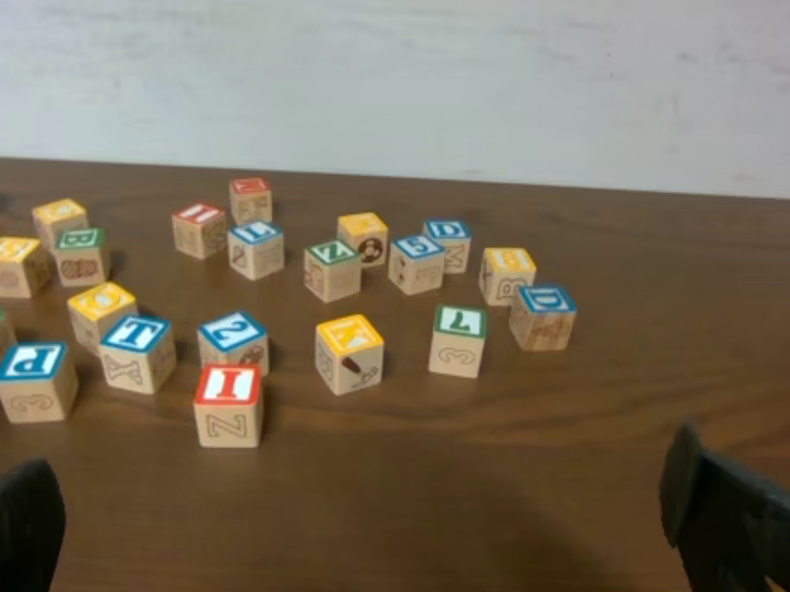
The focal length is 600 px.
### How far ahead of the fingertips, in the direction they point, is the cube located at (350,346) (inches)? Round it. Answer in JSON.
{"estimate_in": 8}

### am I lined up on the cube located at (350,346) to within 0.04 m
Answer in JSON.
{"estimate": false}

